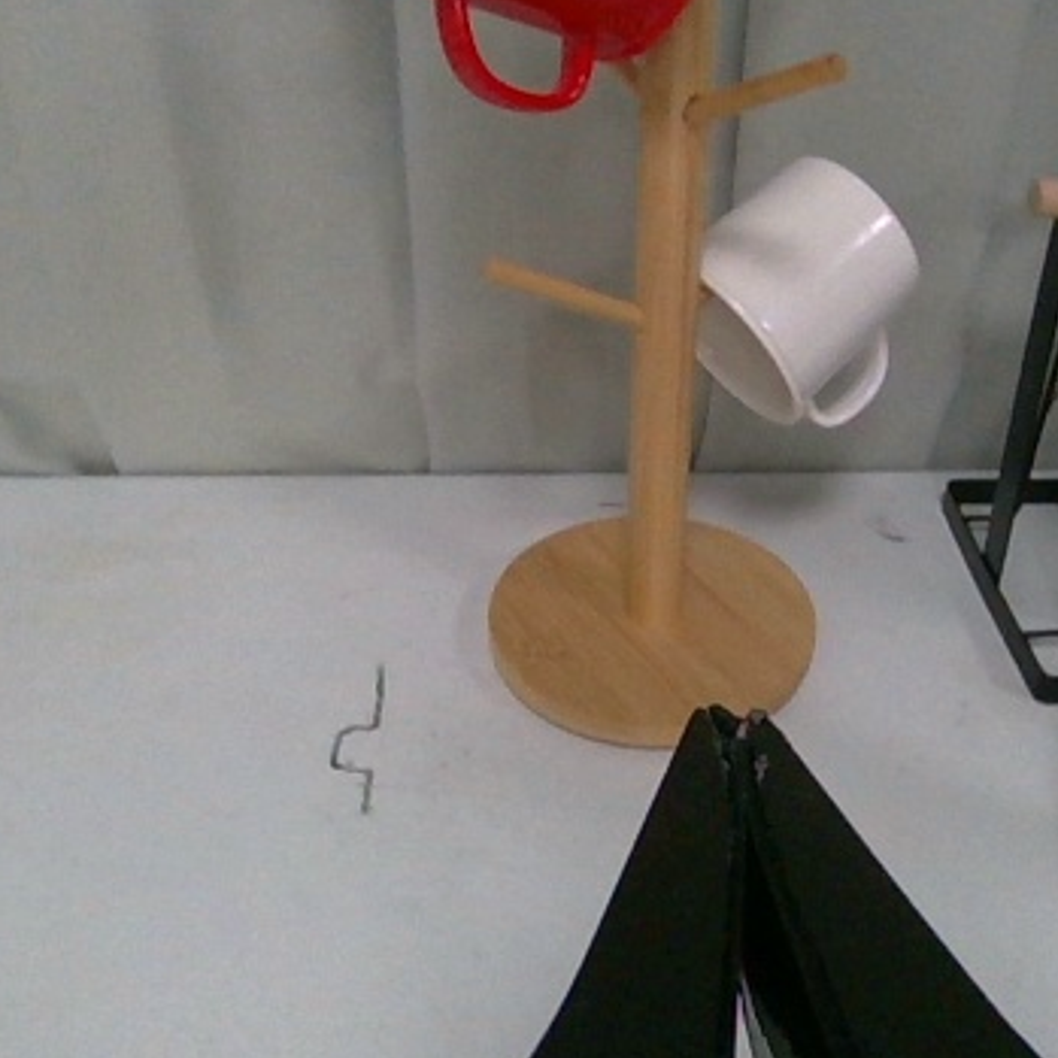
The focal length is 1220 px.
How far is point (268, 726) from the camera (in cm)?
43.6
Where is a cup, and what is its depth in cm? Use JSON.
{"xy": [810, 265], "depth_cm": 39.0}
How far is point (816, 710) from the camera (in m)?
0.44
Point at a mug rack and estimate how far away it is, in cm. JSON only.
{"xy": [647, 613], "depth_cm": 45.7}
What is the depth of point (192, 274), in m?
0.48
